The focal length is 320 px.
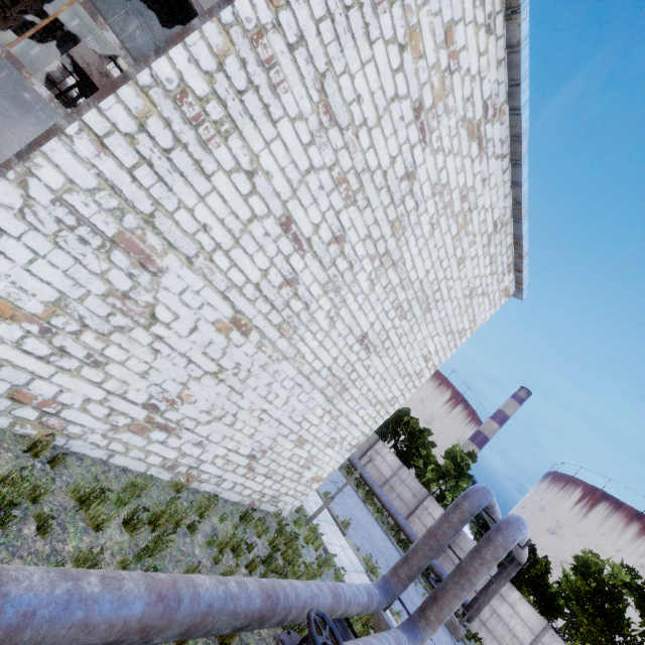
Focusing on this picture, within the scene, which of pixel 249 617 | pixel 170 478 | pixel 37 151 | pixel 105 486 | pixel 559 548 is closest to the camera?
pixel 37 151

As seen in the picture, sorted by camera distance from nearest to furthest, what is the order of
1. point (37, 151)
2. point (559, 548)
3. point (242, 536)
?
point (37, 151) < point (242, 536) < point (559, 548)

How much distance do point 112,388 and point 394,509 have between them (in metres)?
22.2

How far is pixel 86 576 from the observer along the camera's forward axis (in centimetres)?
286

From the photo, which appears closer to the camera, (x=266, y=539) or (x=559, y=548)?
(x=266, y=539)

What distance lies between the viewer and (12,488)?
156 inches

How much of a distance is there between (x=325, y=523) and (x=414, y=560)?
5.07 meters

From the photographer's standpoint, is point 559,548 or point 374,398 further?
point 559,548

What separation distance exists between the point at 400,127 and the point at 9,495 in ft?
26.1

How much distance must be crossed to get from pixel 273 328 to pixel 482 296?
7.38 meters

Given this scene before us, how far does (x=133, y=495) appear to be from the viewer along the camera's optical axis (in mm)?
5473

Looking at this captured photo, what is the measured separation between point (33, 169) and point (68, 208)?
18.7 inches

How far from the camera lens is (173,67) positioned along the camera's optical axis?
3.91m

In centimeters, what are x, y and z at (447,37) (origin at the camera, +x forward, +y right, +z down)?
(562, 219, -496)

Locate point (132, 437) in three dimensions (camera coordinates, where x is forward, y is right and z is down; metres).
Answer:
(6.02, -3.54, 2.15)

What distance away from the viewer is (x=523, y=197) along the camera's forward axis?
28.2 ft

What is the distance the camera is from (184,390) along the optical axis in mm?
6141

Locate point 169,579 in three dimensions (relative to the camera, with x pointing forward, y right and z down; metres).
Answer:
(3.53, -1.67, 2.82)

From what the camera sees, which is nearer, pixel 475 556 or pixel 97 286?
pixel 97 286

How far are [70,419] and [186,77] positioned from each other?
17.6ft

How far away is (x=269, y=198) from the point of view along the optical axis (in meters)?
5.27

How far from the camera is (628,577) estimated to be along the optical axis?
72.7 ft

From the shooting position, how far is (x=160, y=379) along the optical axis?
18.9 ft
